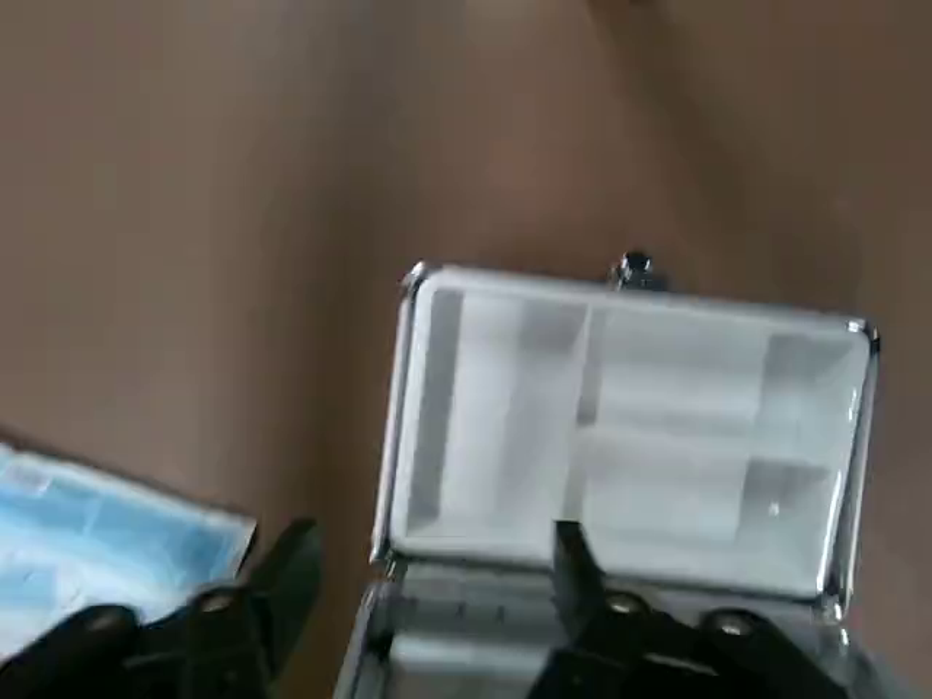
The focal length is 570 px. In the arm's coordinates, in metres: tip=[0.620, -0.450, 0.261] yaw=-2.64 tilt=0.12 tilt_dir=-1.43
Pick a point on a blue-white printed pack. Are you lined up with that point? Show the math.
Blue-white printed pack: pixel (89, 538)
Spot straight below the gripper: (445, 456)
Offset right in the image ~ -0.256 m
Offset up in the image ~ -0.080 m
Image right, in the arm's axes = (cos(yaw), sin(yaw)) = (cos(-2.64), sin(-2.64)) = (-0.877, -0.481)
Image up, in the arm's axes = (-sin(yaw), cos(yaw)) = (0.481, -0.877)
Move = offset right * image right + offset up * image up = -0.256 * (-0.877, -0.481) + (-0.080) * (0.481, -0.877) = (0.186, 0.193) m
Target = tip + move = (0.620, -0.450) + (0.186, 0.193) = (0.806, -0.257) m
Distance to move = sqrt(0.186**2 + 0.193**2) = 0.268 m
Lined up (within 0.02 m)? 0.268 >= 0.02, so no
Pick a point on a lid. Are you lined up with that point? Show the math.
Lid: pixel (685, 425)
Spot straight below the gripper: (445, 456)
Offset right in the image ~ 0.124 m
Offset up in the image ~ 0.013 m
Image right, in the arm's axes = (cos(yaw), sin(yaw)) = (cos(-2.64), sin(-2.64)) = (-0.877, -0.481)
Image up, in the arm's axes = (-sin(yaw), cos(yaw)) = (0.481, -0.877)
Move = offset right * image right + offset up * image up = 0.124 * (-0.877, -0.481) + 0.013 * (0.481, -0.877) = (-0.102, -0.071) m
Target = tip + move = (0.620, -0.450) + (-0.102, -0.071) = (0.518, -0.521) m
Distance to move = sqrt((-0.102)**2 + (-0.071)**2) = 0.124 m
Lined up (within 0.02 m)? 0.124 >= 0.02, so no
